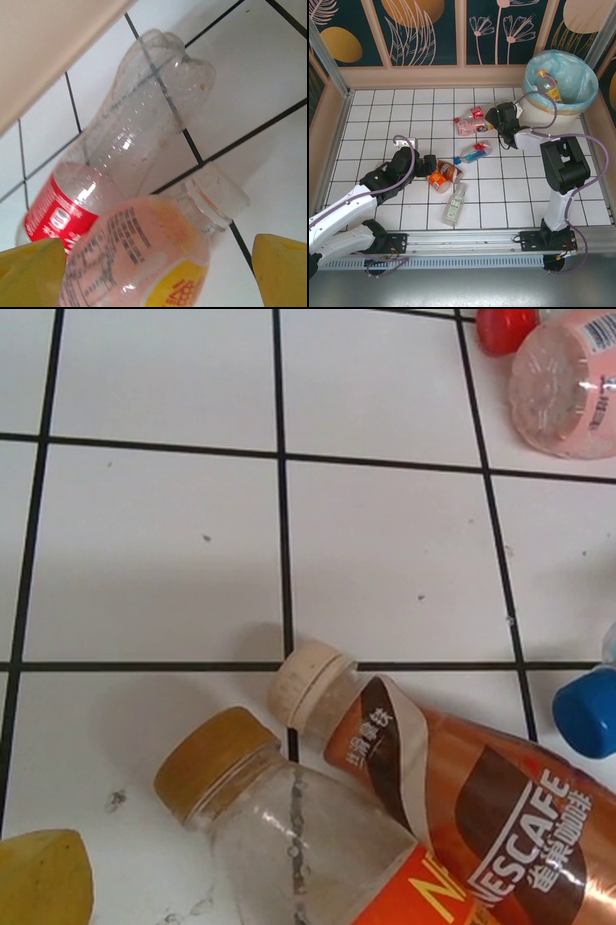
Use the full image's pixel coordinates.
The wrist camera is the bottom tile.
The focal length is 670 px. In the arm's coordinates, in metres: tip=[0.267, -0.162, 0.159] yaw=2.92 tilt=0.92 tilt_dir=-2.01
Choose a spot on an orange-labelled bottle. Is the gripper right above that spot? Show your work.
Orange-labelled bottle: at (334, 905)
Where the gripper would land: (271, 896)
Error right in the image: about 0.017 m
Error up in the image: about -0.002 m
Image right, in the arm's axes = (cos(yaw), sin(yaw)) = (cos(2.92), sin(2.92)) = (-0.976, 0.220)
Image up, in the arm's axes = (-sin(yaw), cos(yaw)) = (-0.220, -0.976)
Move = error right * image right + error up * image up = 0.017 * (-0.976, 0.220) + (-0.002) * (-0.220, -0.976) = (-0.016, 0.006) m
Target = tip + move = (0.267, -0.162) + (-0.016, 0.006) = (0.251, -0.156) m
Distance to move = sqrt((-0.016)^2 + 0.006^2) = 0.017 m
Lined up (within 0.02 m)? 0.017 < 0.02, so yes
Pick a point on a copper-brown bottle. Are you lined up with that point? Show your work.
Copper-brown bottle: at (510, 841)
Where the gripper would land: (271, 896)
Error right in the image: about 0.070 m
Error up in the image: about 0.015 m
Image right, in the arm's axes = (cos(yaw), sin(yaw)) = (cos(2.92), sin(2.92)) = (-0.976, 0.220)
Image up, in the arm's axes = (-sin(yaw), cos(yaw)) = (-0.220, -0.976)
Move = error right * image right + error up * image up = 0.070 * (-0.976, 0.220) + 0.015 * (-0.220, -0.976) = (-0.072, 0.001) m
Target = tip + move = (0.267, -0.162) + (-0.072, 0.001) = (0.195, -0.161) m
Distance to move = sqrt((-0.072)^2 + 0.001^2) = 0.072 m
Lined up (within 0.02 m)? 0.072 >= 0.02, so no
